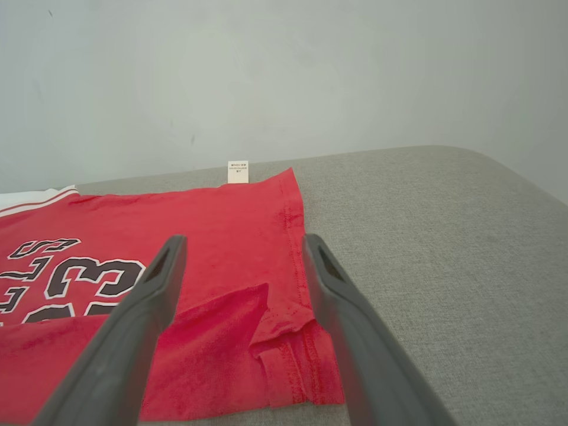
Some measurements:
Operator: Give me the depth of the point at column 283, row 193.
Robot: approximately 302 millimetres
Operator: Give me the depth of the point at column 260, row 49.
Robot: approximately 474 millimetres
Operator: Give me the depth of the point at column 326, row 400.
Robot: approximately 151 millimetres
Operator: Give me the depth of the point at column 519, row 403.
Robot: approximately 151 millimetres
Operator: Give me the depth of the point at column 68, row 345.
Robot: approximately 174 millimetres
Operator: Give me the depth of the point at column 208, row 180.
Robot: approximately 373 millimetres
